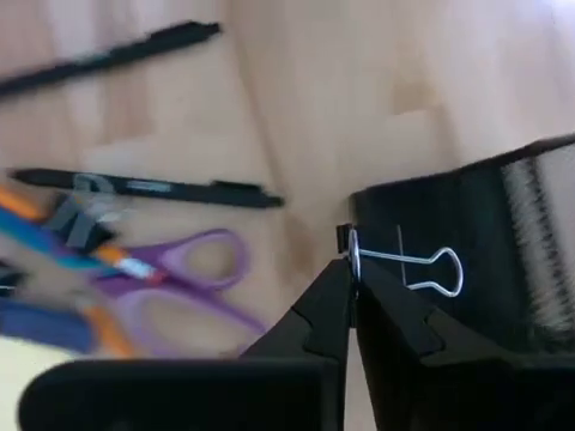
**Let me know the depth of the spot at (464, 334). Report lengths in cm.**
About 6.4 cm.

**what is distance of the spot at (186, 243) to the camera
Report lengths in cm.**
About 22.5 cm.

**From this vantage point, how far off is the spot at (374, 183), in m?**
About 0.235 m.

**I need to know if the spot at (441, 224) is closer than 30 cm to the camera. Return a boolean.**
True

